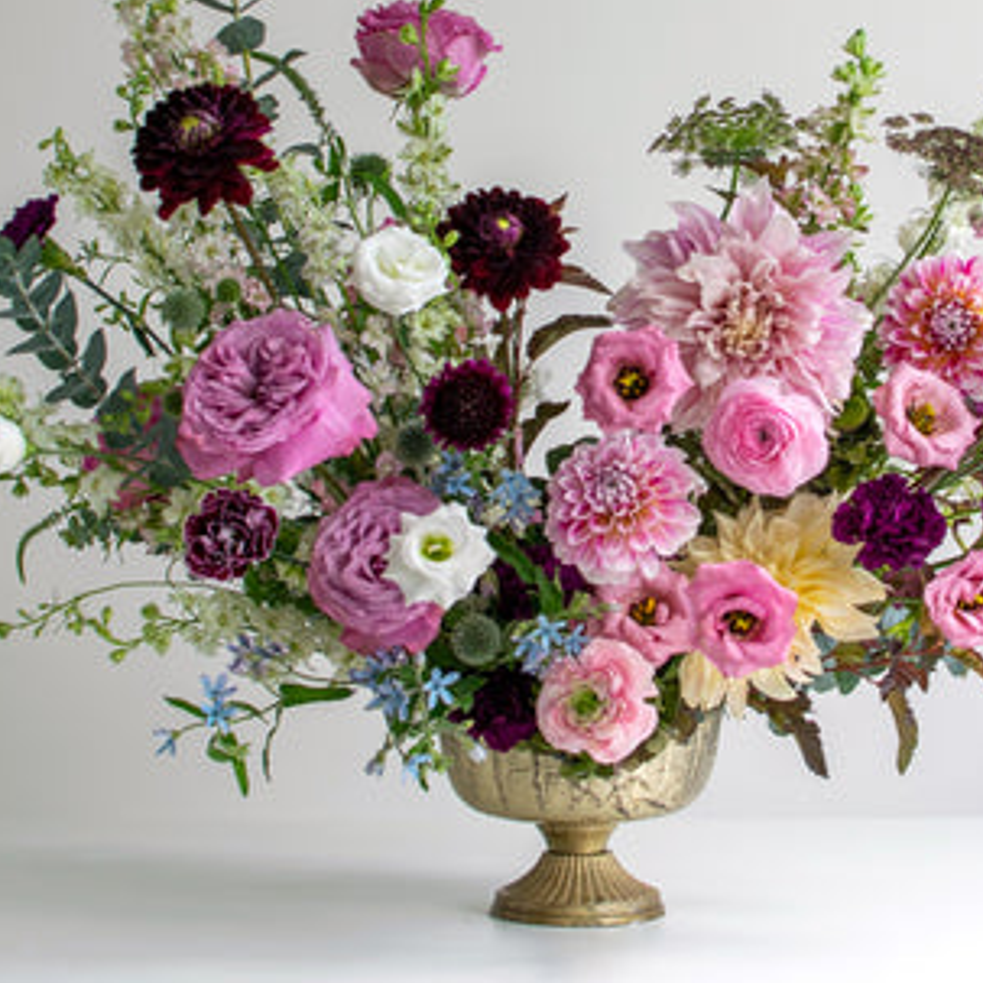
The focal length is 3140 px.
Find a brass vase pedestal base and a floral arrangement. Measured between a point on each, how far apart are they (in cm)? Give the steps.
Brass vase pedestal base: pixel (579, 887), depth ≈ 178.4 cm
Floral arrangement: pixel (501, 488), depth ≈ 165.0 cm
Offset across the image ≈ 24.2 cm
Depth offset = 178.4 - 165.0 = 13.4 cm
Total distance = sqrt(offset across the image^2 + depth offset^2) = sqrt(24.2^2 + 13.4^2) = 27.7 cm
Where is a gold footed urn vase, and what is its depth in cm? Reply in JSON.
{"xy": [582, 822], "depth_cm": 176.2}
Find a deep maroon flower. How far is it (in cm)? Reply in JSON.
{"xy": [202, 147], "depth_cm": 159.9}
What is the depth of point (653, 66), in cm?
225.3
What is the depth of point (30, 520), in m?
2.19
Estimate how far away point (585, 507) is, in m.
1.62
